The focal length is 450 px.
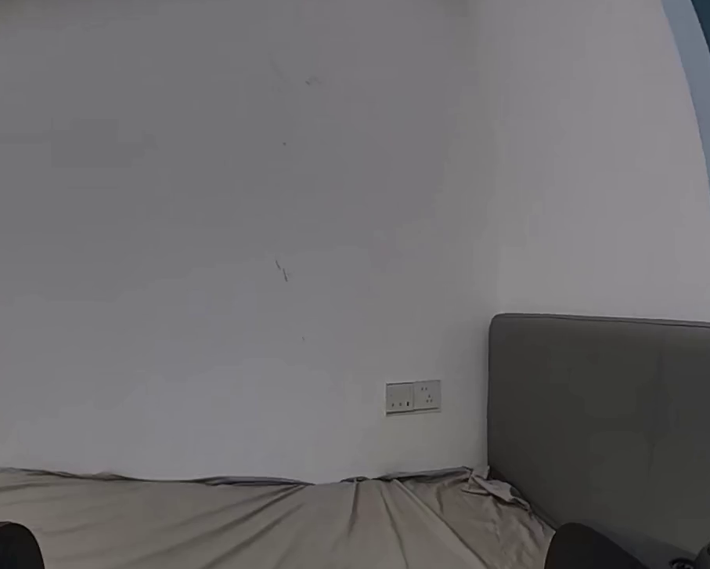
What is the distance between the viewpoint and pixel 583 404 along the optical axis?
87.3 cm

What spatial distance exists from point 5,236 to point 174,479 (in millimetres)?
996

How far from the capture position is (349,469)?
52.05 inches

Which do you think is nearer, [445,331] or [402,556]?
[402,556]

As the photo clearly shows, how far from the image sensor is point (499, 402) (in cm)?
128.4

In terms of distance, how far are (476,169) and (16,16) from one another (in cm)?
182.2

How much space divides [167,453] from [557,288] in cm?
122.9

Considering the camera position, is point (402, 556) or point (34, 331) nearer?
point (402, 556)

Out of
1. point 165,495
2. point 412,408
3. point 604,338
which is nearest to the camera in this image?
point 604,338

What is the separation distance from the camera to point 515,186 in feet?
4.24

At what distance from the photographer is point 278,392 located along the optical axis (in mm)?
1297

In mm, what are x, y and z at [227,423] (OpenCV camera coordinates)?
(-383, 422, 1268)

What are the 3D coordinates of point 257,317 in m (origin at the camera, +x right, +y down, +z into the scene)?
(-0.287, 0.098, 1.296)

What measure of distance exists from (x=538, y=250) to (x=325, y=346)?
67.6cm

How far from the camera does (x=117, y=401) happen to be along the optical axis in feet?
3.98

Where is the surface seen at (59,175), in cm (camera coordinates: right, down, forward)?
(-94.4, -37.8, 121.1)

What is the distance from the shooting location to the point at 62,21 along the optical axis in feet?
4.00

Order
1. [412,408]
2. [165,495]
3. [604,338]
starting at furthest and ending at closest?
[412,408]
[165,495]
[604,338]

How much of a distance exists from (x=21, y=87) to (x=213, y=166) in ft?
2.70

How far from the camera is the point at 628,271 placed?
0.82 meters

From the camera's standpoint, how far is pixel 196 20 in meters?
1.30

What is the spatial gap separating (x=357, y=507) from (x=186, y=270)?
2.769 ft

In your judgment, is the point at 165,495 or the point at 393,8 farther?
the point at 393,8
